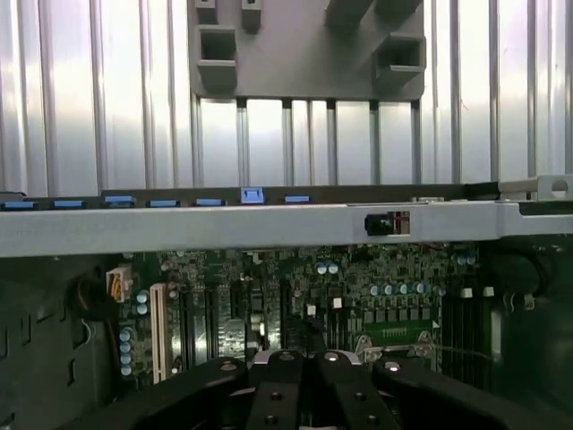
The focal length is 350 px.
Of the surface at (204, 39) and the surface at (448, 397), the surface at (448, 397) is higher.
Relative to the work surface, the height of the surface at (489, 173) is 0.0cm.
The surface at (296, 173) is 0.0cm above the work surface.
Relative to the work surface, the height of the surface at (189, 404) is 22.3cm.
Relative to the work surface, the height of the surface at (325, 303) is 3.7cm.
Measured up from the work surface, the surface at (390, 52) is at 2.4cm.
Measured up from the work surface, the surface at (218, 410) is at 21.6cm.
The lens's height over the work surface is 31.0cm.
